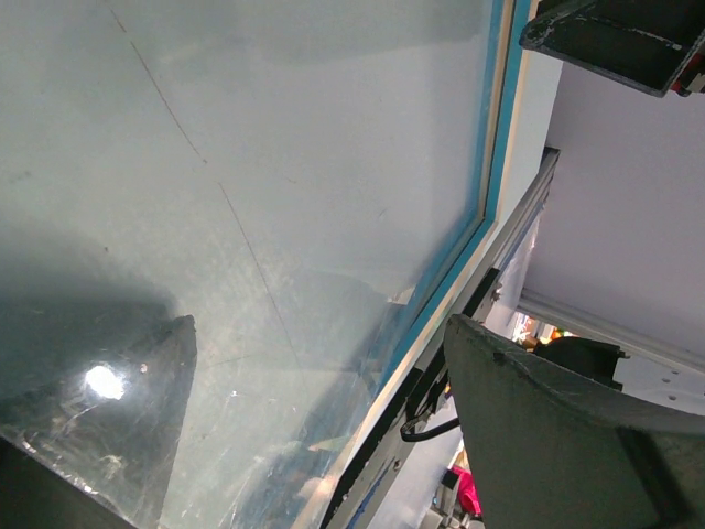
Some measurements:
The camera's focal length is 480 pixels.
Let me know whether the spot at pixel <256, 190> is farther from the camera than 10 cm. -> yes
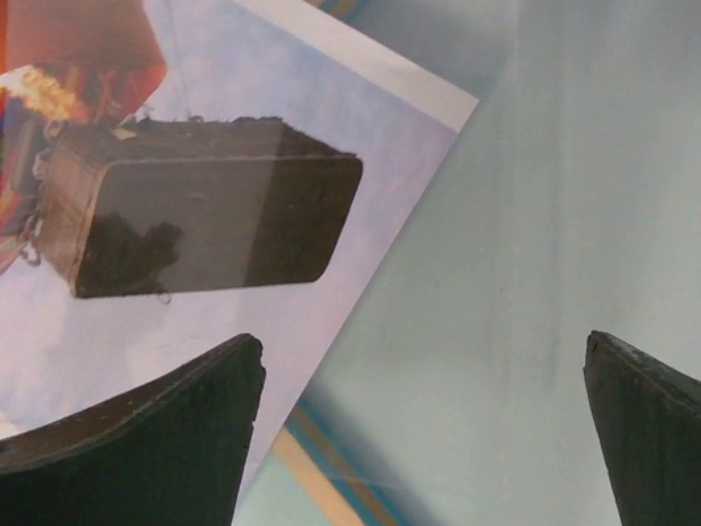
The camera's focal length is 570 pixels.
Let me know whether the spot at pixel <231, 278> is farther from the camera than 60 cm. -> no
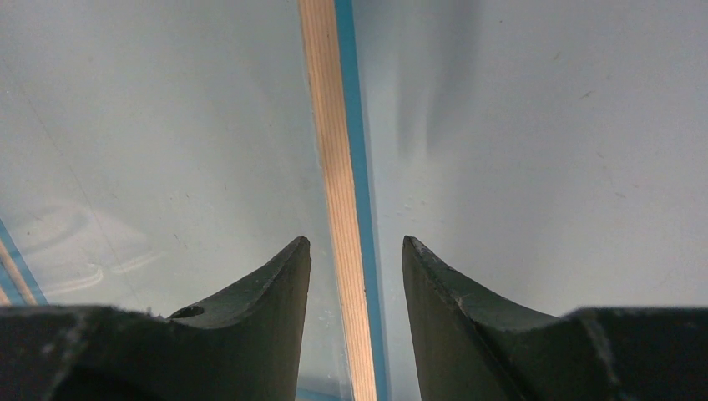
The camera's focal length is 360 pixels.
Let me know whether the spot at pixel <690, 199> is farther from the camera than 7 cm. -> yes
